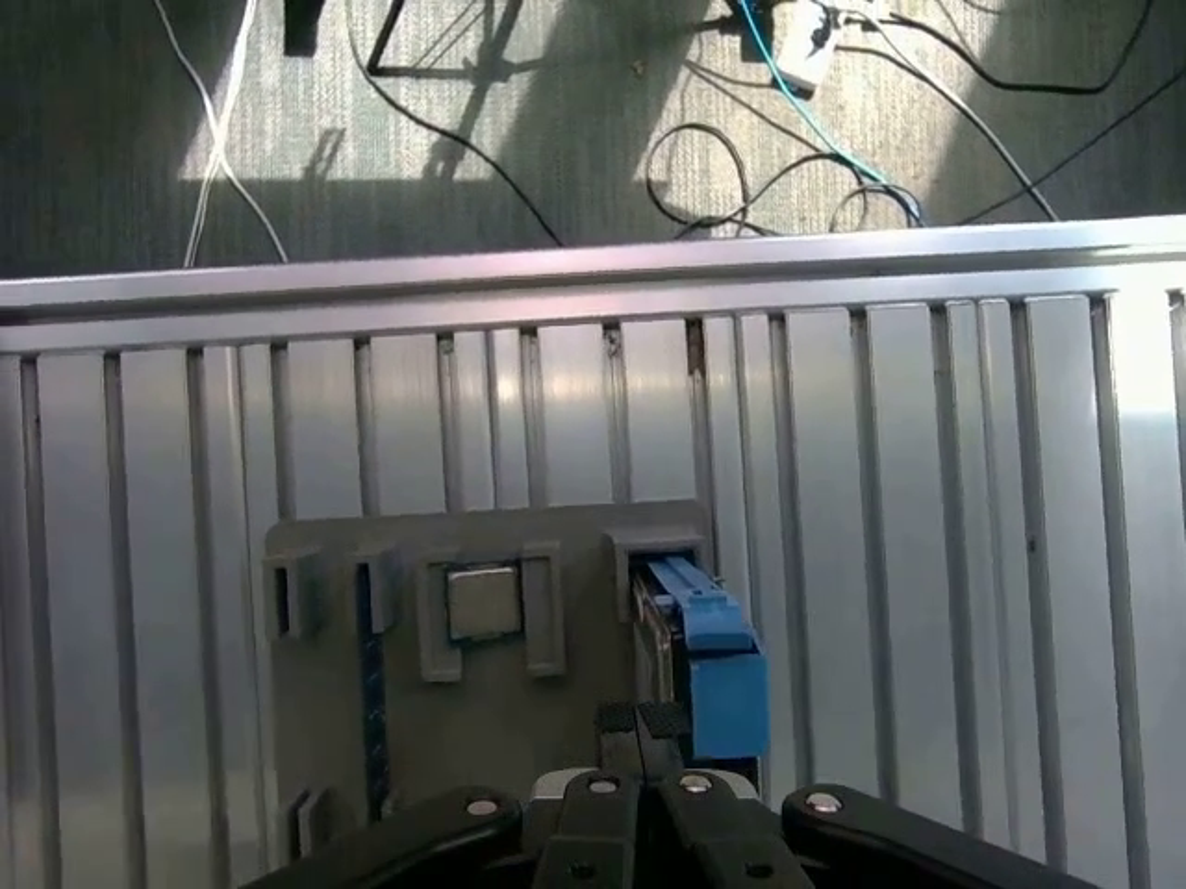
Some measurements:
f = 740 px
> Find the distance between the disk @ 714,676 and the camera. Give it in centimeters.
Seen from the camera, the disk @ 714,676 lies at a depth of 19.2 cm.
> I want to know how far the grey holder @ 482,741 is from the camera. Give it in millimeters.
The camera sees the grey holder @ 482,741 at a depth of 338 mm.
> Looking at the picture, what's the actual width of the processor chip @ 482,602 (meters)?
To fit around the processor chip @ 482,602, the fingers should spread 0.031 m.
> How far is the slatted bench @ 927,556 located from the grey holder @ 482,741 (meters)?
The actual distance between the slatted bench @ 927,556 and the grey holder @ 482,741 is close to 0.230 m.
